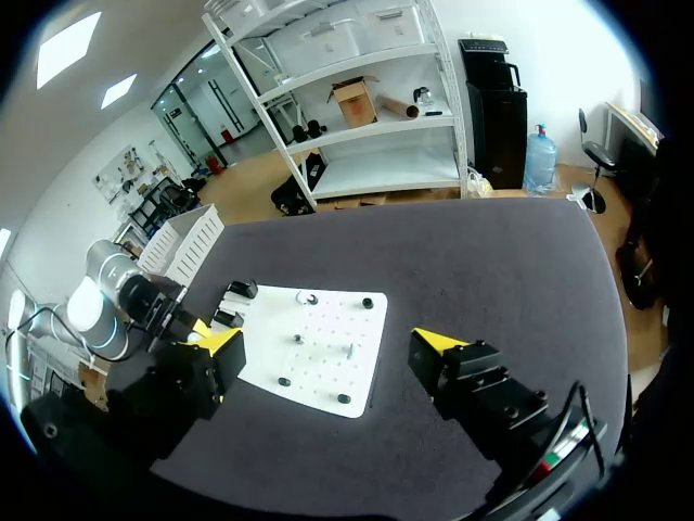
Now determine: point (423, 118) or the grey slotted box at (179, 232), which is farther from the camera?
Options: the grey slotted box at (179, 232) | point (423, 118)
point (423, 118)
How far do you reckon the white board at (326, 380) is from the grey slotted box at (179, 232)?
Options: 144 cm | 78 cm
78 cm
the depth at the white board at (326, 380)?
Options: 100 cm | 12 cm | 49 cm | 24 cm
24 cm
